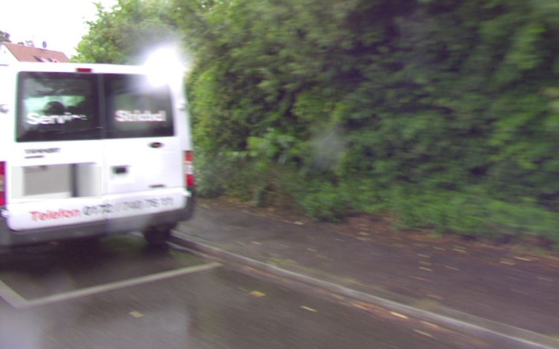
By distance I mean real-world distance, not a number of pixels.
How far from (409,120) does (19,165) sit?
3.92 metres

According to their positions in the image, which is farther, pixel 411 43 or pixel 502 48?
pixel 411 43

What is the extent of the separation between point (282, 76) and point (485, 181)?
3243mm

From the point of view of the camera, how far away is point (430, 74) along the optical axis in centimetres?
637

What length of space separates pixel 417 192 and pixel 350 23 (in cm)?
216

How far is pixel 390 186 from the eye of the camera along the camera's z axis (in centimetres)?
730

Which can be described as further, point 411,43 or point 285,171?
point 285,171

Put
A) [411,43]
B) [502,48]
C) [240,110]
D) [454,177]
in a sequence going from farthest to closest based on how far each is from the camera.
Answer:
[240,110] → [411,43] → [454,177] → [502,48]

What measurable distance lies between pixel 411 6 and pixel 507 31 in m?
1.95

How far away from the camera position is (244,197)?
9.77 metres

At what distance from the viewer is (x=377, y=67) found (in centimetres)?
683

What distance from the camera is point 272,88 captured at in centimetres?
788

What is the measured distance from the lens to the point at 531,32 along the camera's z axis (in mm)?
4814

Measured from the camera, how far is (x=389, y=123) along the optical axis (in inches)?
276

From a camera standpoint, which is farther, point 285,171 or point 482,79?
point 285,171

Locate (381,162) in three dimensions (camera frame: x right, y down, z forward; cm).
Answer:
(128, -14, 739)

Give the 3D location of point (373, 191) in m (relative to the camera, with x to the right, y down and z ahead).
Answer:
(1.21, 0.22, 7.58)

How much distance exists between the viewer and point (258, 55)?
820 cm

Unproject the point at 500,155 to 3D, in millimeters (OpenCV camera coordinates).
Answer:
(2346, -176, 6017)

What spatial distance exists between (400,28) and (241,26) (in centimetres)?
303

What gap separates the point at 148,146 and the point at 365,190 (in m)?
2.68

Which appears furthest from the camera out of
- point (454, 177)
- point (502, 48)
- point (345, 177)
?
point (345, 177)

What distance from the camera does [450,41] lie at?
641 centimetres
